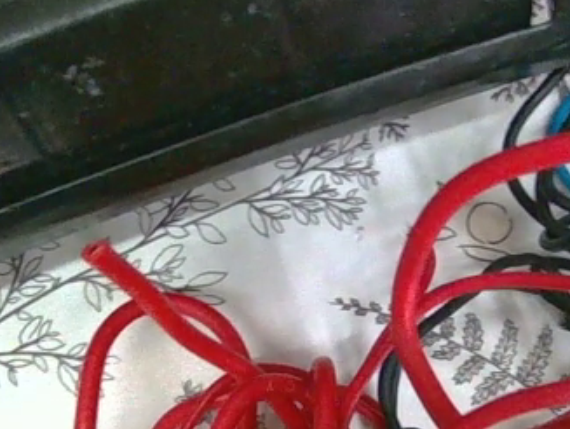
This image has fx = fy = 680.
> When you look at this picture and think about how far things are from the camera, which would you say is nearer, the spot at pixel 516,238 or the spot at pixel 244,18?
Comparing how far the spot at pixel 516,238 and the spot at pixel 244,18 are from the camera, the nearer is the spot at pixel 244,18.
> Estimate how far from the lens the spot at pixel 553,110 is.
The camera sees the spot at pixel 553,110 at a depth of 11.3 cm.
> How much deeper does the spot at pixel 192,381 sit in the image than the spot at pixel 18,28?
Subtracting the depth of the spot at pixel 18,28 from that of the spot at pixel 192,381 gives 3.9 cm.
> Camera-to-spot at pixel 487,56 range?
Along the camera's viewing axis, the spot at pixel 487,56 is 8.2 cm out.
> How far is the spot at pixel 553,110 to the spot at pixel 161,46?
The estimated distance from the spot at pixel 161,46 to the spot at pixel 553,110 is 7.0 cm.
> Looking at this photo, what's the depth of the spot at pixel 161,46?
The z-distance from the camera to the spot at pixel 161,46 is 7.5 cm.
